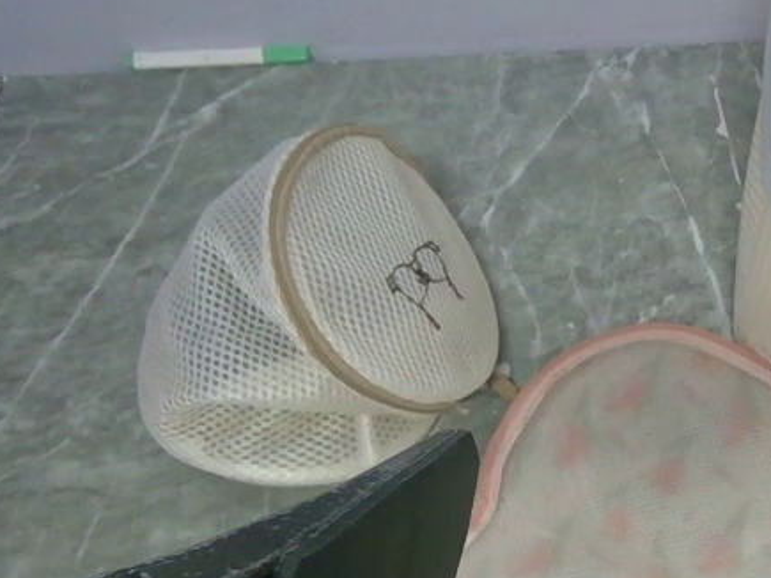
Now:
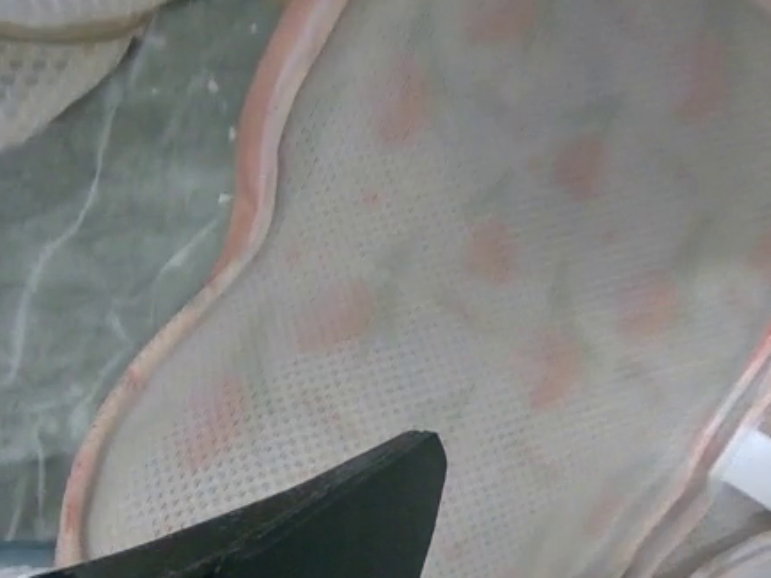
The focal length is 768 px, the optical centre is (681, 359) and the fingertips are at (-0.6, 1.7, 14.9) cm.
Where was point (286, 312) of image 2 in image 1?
[501, 558]
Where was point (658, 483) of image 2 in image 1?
out of view
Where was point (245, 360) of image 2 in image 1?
out of view
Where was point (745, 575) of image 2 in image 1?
out of view
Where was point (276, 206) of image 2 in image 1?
[498, 501]
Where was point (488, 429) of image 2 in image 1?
out of view
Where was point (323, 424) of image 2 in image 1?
out of view
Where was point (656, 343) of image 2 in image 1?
out of view
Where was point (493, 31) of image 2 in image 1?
[620, 405]
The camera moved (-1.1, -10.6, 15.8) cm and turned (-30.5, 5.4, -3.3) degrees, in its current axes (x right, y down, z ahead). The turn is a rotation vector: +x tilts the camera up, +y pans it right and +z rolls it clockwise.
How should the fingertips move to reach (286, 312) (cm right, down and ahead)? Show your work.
Same point in image 1: (501, 558)
Lens distortion: small
Corrected for the turn = (501, 558) rotated by (30.5, -5.4, 3.3) degrees = (419, 125)
Parallax in y = 125 − 312 = -187 px
Pixels from centre = 125 − 359 = -234 px
Depth = (focal length × move down − pixels from centre × move ahead) ÷ parallax = (768 × (-10.6) − (-234) × 15.8) ÷ (-187) = (-8140.8 − (-3697.2)) ÷ (-187) = -4443.6 ÷ (-187) = 23.8 cm
Right of the camera = (x − centre x) × depth ÷ focal length = (286 − 681) × 23.8 ÷ 768 = -12.2 cm
Down from the camera = (y − centre y) × depth ÷ focal length = (312 − 359) × 23.8 ÷ 768 = -1.5 cm
Offset = (right, down, depth) − fingertips = (-12.2, -1.5, 23.8) − (-0.6, 1.7, 14.9) = (-11.6, -3.2, 8.9) cm
Would closing now pinch that exact spot? no
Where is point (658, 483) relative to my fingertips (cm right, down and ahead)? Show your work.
Same point in image 1: out of view, so can't triangulate
Depth ≈ 27.3 cm
Right of the camera = (x − centre x) × depth ÷ focal length = (658 − 681) × 27.3 ÷ 768 = -0.8 cm
Down from the camera = (y − centre y) × depth ÷ focal length = (483 − 359) × 27.3 ÷ 768 = 4.4 cm
Offset = (right, down, depth) − fingertips = (-0.8, 4.4, 27.3) − (-0.6, 1.7, 14.9) = (-0.2, 2.7, 12.4) cm
Would closing now pinch that exact spot? no
